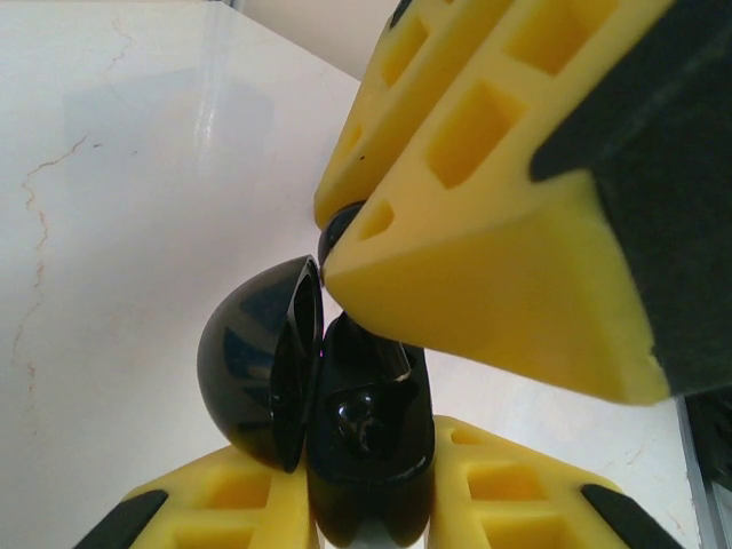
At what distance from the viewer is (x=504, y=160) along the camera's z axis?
0.125 feet

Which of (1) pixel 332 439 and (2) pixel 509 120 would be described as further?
(1) pixel 332 439

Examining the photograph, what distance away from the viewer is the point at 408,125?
2.52 inches

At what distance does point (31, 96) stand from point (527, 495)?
0.42m

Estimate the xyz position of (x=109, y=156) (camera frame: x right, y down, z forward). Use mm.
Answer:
(-187, -84, 324)

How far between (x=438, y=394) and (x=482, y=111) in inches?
9.81

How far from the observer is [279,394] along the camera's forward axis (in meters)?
0.06

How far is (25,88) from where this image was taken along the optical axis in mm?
344

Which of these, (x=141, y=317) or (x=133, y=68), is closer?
(x=141, y=317)

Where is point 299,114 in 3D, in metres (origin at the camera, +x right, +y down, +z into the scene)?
(-0.074, -0.171, 0.487)

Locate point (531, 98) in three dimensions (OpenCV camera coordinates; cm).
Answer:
(1.4, -1.5, 3.8)

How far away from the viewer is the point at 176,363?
22.7cm

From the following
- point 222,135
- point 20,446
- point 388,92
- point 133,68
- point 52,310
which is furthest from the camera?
point 133,68

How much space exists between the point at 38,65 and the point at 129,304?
27.5cm

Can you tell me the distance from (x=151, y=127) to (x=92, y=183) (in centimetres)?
9.3

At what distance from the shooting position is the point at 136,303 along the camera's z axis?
24.3cm

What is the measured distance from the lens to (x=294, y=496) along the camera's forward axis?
0.202ft

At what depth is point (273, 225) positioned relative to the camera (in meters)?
0.34

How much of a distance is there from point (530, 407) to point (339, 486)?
10.52 inches

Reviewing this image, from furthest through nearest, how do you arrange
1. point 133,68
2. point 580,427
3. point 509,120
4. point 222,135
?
point 133,68 > point 222,135 > point 580,427 > point 509,120

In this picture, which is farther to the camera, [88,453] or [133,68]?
[133,68]

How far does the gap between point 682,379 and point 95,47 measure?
537mm

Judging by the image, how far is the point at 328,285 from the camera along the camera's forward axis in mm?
61
